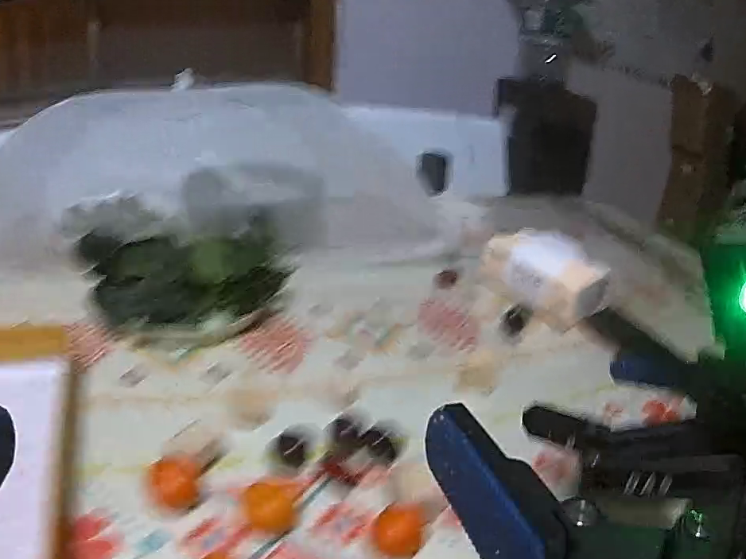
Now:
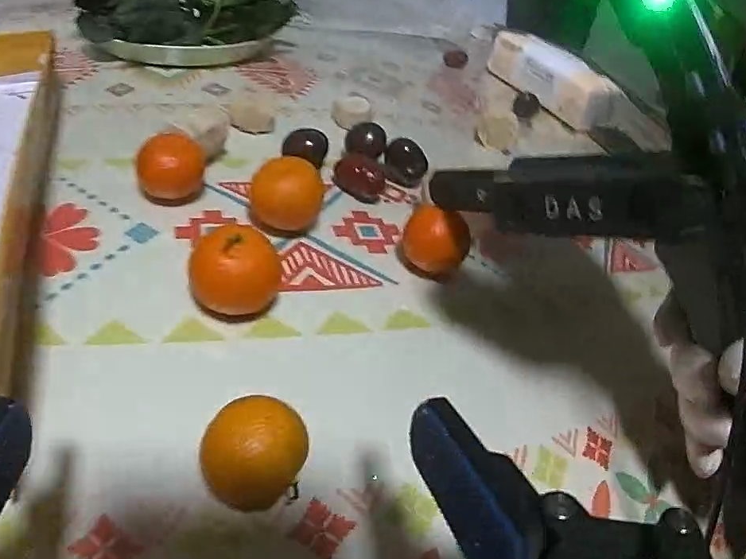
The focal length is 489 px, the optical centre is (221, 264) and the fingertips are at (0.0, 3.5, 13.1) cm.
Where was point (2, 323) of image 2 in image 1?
out of view
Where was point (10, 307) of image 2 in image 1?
out of view
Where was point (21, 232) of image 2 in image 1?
[53, 543]
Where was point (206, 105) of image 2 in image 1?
[207, 399]
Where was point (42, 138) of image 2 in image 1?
[65, 442]
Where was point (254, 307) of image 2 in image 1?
out of view
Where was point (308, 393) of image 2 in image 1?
out of view
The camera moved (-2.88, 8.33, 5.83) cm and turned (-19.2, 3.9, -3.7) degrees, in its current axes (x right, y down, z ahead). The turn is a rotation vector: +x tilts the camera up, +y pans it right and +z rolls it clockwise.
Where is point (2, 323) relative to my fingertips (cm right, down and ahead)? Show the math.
In image 1: out of view, so can't triangulate
Estimated depth ≈ 14.7 cm
Right of the camera ≈ -7.1 cm
Down from the camera ≈ 1.9 cm
From the fingertips = (right, down, depth) − fingertips = (-7.1, 1.9, 14.7) − (0.0, 3.5, 13.1) = (-7.1, -1.6, 1.6) cm
Would closing now pinch that exact spot? no
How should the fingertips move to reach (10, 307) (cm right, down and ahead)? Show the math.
In image 1: out of view, so can't triangulate
Estimated depth ≈ 15.9 cm
Right of the camera ≈ -7.4 cm
Down from the camera ≈ 1.5 cm
From the fingertips = (right, down, depth) − fingertips = (-7.4, 1.5, 15.9) − (0.0, 3.5, 13.1) = (-7.4, -2.0, 2.8) cm
Would closing now pinch that exact spot? no
